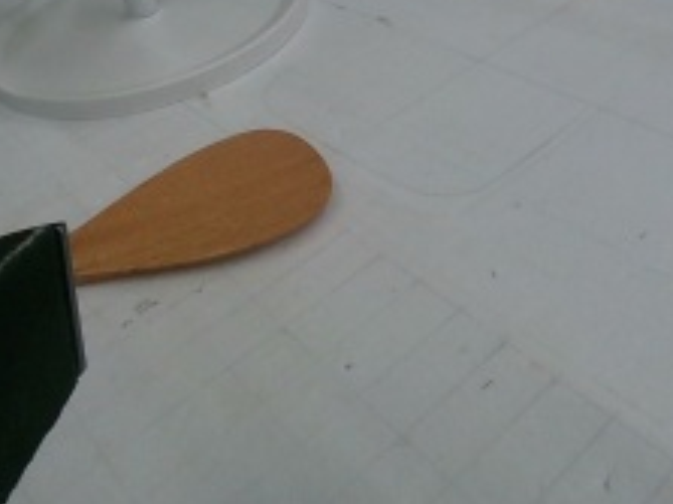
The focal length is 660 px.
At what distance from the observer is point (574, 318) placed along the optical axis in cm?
22.1

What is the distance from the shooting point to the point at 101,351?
235 mm

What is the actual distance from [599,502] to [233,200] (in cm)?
17.2

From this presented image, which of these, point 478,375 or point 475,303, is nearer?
point 478,375

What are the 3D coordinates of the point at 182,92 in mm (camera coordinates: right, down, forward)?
(-83, -86, 347)

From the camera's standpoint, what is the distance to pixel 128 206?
28.1 cm

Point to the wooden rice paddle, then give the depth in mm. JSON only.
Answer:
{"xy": [197, 212], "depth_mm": 272}

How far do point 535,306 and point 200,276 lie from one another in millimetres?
124

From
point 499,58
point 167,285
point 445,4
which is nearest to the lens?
point 167,285

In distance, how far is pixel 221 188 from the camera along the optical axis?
28.1 centimetres

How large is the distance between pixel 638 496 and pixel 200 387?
0.13 meters

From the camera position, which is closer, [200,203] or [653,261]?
[653,261]

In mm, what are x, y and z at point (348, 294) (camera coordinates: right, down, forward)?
(4, 15, 240)

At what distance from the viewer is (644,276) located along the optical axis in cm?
22.9

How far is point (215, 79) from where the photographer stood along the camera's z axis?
35.2cm

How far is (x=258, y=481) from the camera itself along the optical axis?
0.19 metres

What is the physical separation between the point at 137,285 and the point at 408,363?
0.365ft

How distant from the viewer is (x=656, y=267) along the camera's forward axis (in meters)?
0.23
